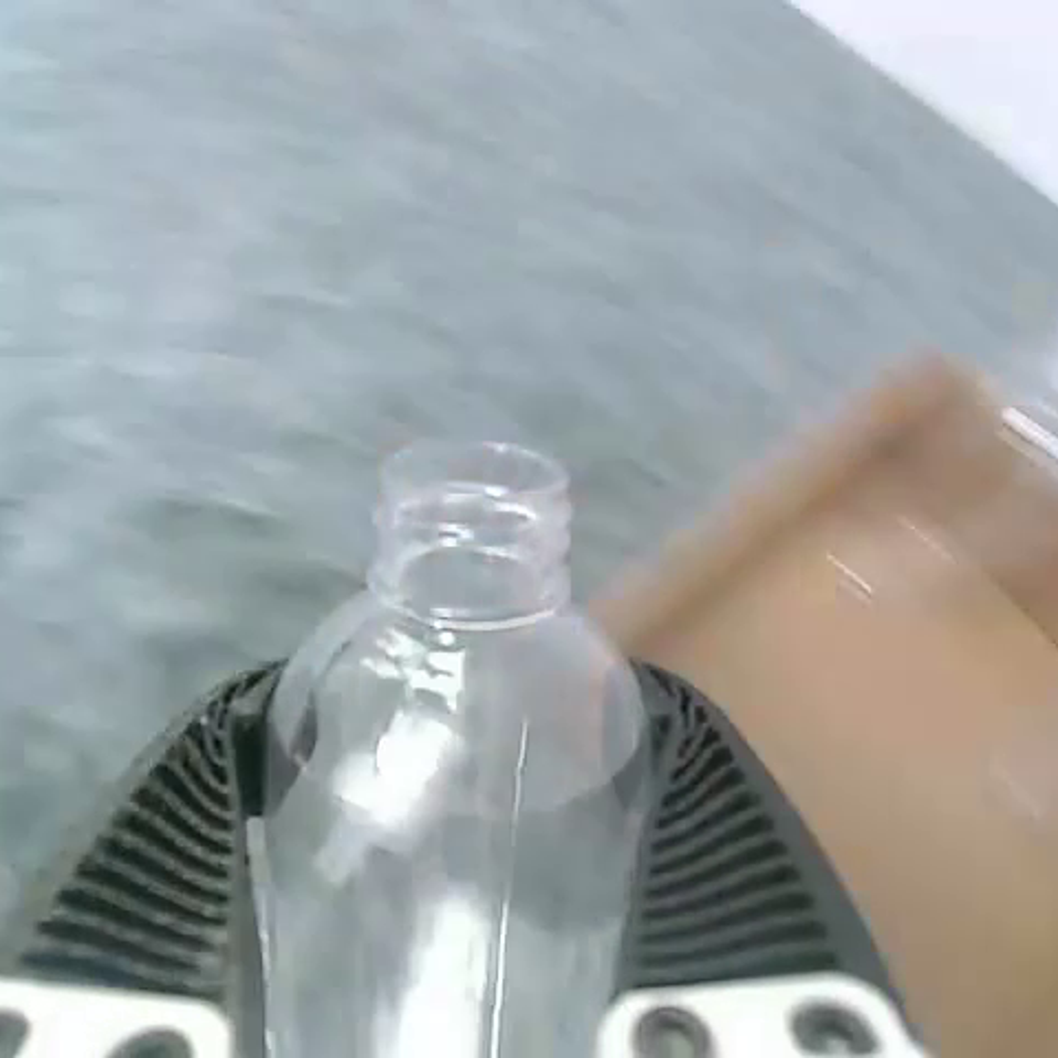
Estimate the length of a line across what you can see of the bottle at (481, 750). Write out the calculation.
Actual size ≈ 4.3 cm
Opposite edges: (270, 750), (646, 750)
Size in the image = 646 - 270 = 376 px
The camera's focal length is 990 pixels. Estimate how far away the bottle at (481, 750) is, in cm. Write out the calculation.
Depth = focal length × actual size / size in the image = 990 × 4.3 / 376 = 11.3 cm
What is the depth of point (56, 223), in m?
0.328
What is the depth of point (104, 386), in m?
0.309
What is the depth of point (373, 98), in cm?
36.9
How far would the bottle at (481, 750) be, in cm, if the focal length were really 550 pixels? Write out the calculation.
Depth = focal length × actual size / size in the image = 550 × 4.3 / 376 = 6.3 cm
